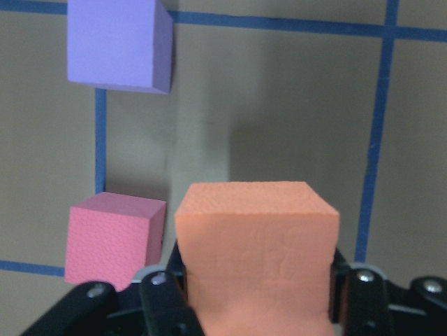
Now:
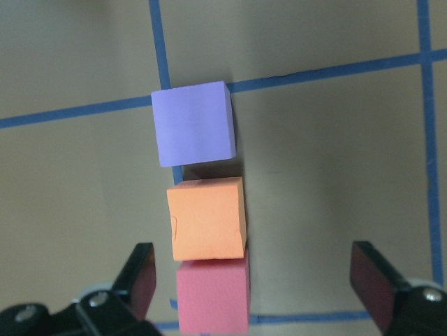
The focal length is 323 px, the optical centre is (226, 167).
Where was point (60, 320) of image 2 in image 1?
on the gripper
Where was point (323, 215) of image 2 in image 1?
hidden
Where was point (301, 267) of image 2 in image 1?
hidden
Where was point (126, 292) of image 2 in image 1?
on the gripper
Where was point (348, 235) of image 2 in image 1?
hidden
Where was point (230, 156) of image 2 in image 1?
moved
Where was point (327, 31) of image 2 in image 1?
out of view
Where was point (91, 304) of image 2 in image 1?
on the gripper
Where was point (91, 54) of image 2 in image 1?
out of view
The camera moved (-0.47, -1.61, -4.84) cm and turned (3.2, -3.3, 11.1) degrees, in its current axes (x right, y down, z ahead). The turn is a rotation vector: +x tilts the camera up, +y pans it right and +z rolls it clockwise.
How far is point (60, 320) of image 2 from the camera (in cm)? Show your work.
Match in image 1: it moves with the camera, so can't triangulate
Estimated depth ≈ 9.5 cm
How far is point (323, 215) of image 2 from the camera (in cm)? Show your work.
Match in image 1: hidden, so can't triangulate
Estimated depth ≈ 32.0 cm
